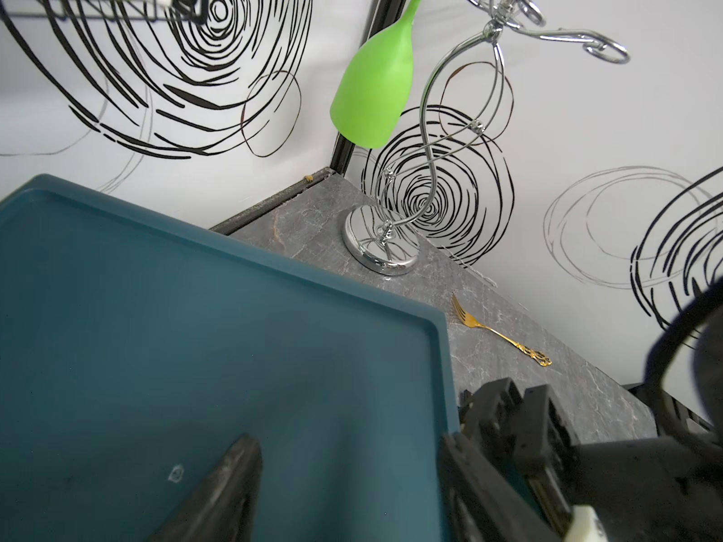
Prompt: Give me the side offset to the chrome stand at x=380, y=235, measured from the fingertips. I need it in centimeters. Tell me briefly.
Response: 5.5 centimeters right or so.

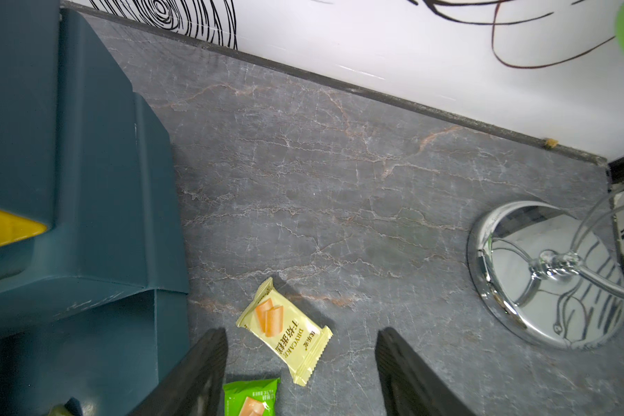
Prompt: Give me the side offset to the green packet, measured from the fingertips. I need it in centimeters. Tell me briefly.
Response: 4.8 centimeters left or so.

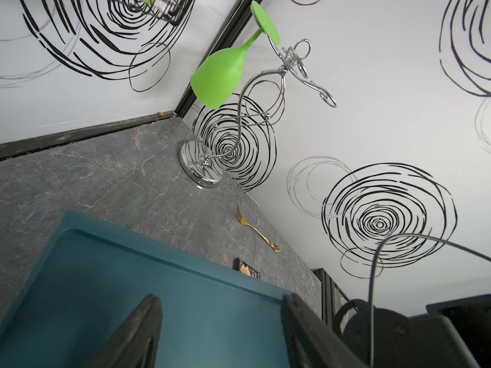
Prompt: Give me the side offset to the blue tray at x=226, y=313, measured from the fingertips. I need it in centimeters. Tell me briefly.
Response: 0.3 centimeters right or so.

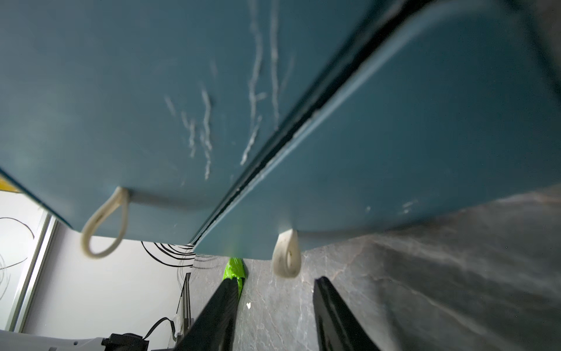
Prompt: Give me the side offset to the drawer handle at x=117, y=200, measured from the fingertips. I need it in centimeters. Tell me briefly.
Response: 5.3 centimeters left or so.

